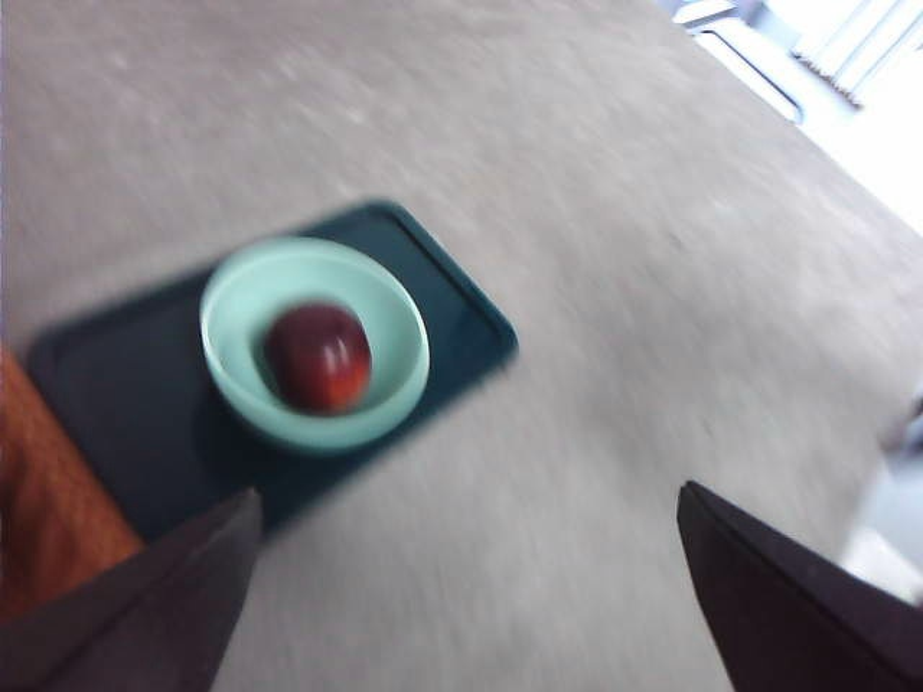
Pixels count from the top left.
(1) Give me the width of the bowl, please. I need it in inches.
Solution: 4.8
